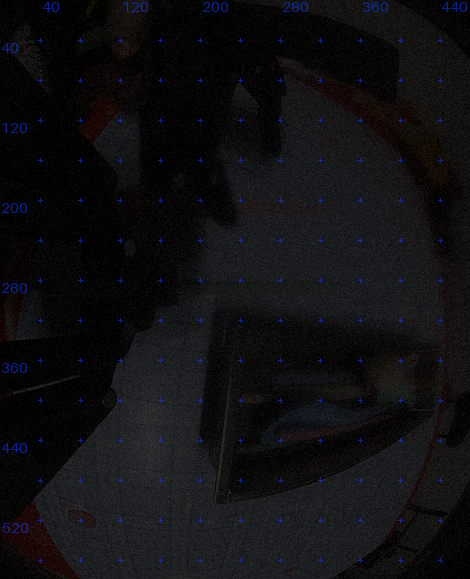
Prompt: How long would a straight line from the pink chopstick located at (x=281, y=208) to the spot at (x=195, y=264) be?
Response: 92 mm

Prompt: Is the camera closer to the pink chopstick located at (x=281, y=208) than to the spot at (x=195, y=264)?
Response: no

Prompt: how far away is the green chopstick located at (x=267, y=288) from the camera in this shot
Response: 155 mm

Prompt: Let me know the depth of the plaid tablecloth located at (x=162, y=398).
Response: 116 mm

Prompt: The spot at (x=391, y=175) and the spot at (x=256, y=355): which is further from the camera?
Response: the spot at (x=391, y=175)

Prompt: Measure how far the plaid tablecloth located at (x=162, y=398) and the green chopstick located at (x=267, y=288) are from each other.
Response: 101 mm

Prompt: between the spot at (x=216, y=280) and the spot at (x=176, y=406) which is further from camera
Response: the spot at (x=216, y=280)

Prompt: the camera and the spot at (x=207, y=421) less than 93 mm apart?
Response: no

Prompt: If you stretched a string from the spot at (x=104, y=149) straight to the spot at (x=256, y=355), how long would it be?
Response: 200 mm

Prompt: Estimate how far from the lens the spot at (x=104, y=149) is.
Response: 137 mm

